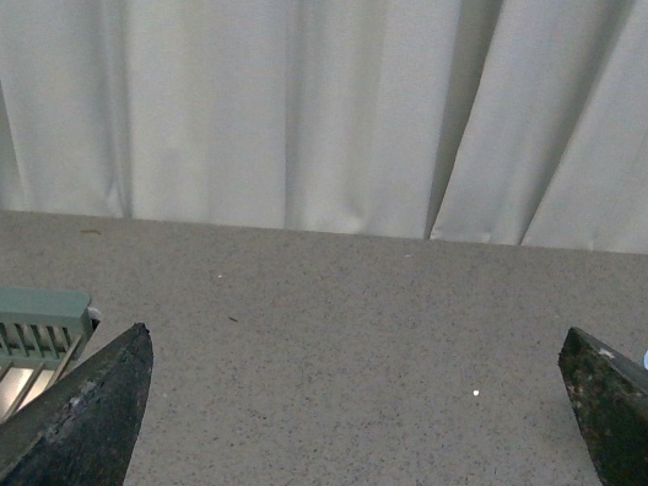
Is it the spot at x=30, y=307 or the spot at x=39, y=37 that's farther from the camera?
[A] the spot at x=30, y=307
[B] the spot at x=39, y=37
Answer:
[B] the spot at x=39, y=37
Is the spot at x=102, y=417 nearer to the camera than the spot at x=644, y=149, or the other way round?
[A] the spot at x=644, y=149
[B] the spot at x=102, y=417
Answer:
[B] the spot at x=102, y=417
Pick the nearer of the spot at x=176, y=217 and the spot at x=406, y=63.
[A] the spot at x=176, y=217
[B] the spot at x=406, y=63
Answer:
[B] the spot at x=406, y=63
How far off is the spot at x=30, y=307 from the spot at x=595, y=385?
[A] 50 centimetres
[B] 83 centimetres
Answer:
[A] 50 centimetres
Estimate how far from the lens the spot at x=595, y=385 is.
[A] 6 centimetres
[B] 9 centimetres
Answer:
[B] 9 centimetres
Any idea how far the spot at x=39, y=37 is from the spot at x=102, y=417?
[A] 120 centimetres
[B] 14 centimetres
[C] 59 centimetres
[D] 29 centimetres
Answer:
[C] 59 centimetres
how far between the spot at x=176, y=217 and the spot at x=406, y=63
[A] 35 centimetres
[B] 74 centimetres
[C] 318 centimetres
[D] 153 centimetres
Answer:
[A] 35 centimetres
